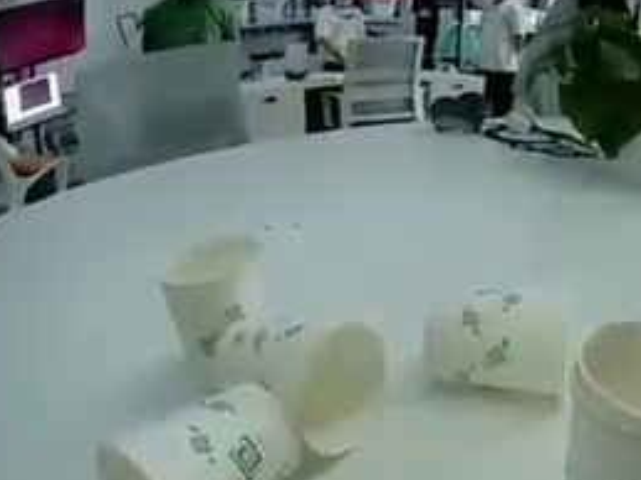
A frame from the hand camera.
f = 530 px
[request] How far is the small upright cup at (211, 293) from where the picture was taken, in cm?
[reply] About 30.4 cm.
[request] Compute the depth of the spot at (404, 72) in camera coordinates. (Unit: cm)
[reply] I'd estimate 299.8 cm.
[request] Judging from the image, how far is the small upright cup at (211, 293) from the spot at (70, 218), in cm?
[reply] The distance is about 61.6 cm.
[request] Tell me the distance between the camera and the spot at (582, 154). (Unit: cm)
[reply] It's roughly 92.4 cm from the lens.
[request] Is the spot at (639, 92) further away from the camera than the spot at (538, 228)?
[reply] Yes
